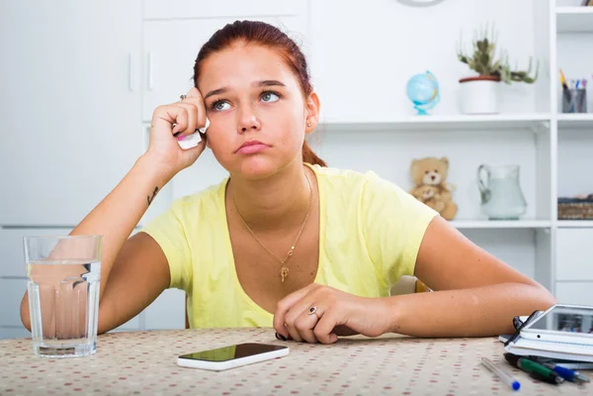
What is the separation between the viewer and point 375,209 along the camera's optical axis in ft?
4.88

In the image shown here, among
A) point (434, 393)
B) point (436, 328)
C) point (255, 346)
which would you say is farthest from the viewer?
point (436, 328)

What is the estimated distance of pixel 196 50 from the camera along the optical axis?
2990mm

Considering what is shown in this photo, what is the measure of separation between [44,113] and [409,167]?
1560mm

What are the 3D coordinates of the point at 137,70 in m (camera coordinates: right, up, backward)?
(-0.65, 0.52, -3.04)

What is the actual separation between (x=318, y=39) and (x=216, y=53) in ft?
5.33

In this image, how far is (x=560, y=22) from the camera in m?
2.97

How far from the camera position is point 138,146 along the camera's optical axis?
9.88 ft

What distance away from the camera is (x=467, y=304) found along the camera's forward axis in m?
1.09

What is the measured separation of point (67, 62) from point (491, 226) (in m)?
1.85

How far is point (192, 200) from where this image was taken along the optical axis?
1593 millimetres

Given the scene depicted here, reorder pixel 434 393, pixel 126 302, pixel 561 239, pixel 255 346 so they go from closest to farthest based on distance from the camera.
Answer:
pixel 434 393 → pixel 255 346 → pixel 126 302 → pixel 561 239

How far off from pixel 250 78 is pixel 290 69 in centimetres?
13

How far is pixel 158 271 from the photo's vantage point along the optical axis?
4.70ft

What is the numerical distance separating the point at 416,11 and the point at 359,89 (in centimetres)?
41

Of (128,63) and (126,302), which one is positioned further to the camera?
(128,63)

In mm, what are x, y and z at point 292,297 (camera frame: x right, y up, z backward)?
(-6, -140, -1046)

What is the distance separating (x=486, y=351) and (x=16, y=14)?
111 inches

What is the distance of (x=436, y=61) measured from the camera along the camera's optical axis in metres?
3.15

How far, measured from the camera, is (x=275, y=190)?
1472 mm

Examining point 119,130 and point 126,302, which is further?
point 119,130

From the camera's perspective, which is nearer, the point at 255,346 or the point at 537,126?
the point at 255,346

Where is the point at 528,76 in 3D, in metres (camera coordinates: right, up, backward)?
(0.95, 0.49, -3.02)
